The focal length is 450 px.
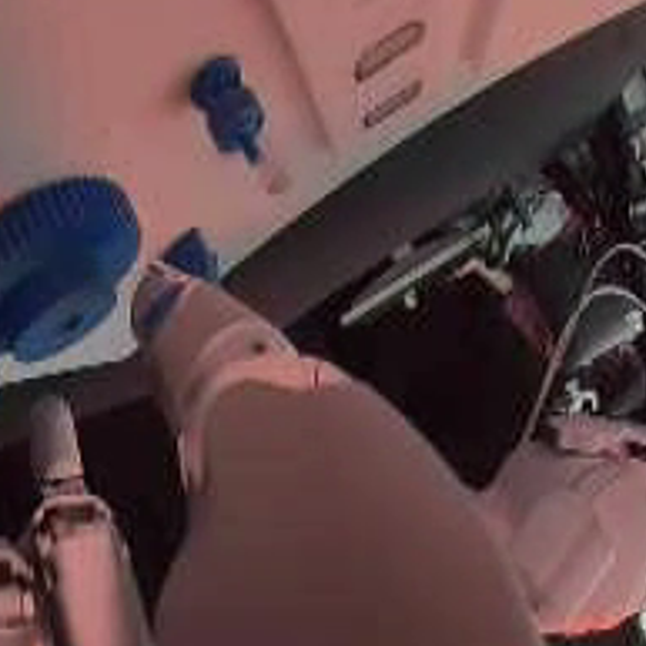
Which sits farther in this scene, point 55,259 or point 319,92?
point 319,92

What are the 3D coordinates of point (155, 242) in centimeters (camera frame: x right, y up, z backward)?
(-6.2, 2.7, -16.8)

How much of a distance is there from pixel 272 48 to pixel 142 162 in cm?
4.2

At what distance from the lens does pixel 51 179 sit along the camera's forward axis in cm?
9.7

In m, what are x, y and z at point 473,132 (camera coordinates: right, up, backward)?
(0.100, 0.101, -0.296)

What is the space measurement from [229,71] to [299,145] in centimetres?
6.7

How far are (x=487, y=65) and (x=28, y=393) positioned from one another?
0.271 meters

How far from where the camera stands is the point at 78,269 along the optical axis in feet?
0.357

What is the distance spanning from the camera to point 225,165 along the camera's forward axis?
154 millimetres

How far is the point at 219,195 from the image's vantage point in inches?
6.76

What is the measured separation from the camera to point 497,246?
1.445 m

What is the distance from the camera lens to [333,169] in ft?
0.712

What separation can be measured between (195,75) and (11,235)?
2.10 inches

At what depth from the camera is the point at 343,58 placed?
0.125 metres

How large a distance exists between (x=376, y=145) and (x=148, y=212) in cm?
11.0

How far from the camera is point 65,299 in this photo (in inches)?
4.26

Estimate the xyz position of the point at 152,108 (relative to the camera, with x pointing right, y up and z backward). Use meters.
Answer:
(-0.038, 0.043, -0.104)

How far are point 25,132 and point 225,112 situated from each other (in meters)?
0.047

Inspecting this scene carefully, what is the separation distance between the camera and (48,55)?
6.9 centimetres
